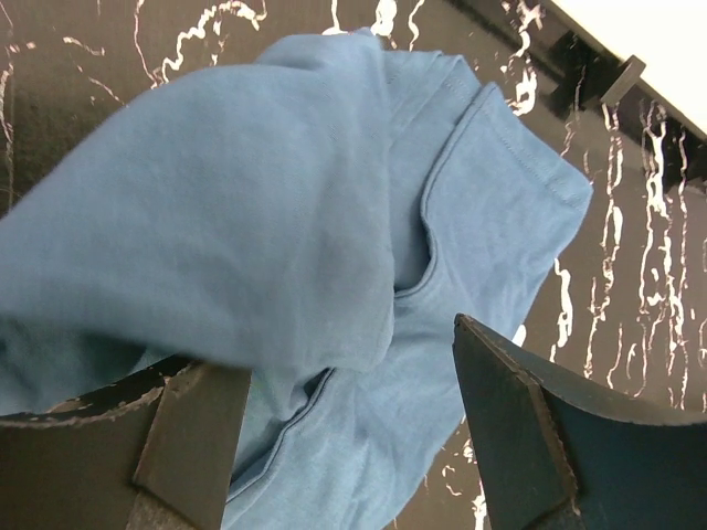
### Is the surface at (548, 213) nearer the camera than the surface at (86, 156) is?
no

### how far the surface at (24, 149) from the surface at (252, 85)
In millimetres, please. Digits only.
88

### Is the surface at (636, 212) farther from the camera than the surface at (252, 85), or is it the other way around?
surface at (636, 212)

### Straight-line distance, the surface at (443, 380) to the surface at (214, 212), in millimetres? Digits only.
160

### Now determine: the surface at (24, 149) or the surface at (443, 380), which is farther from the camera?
surface at (443, 380)

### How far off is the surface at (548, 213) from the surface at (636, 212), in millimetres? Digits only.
113

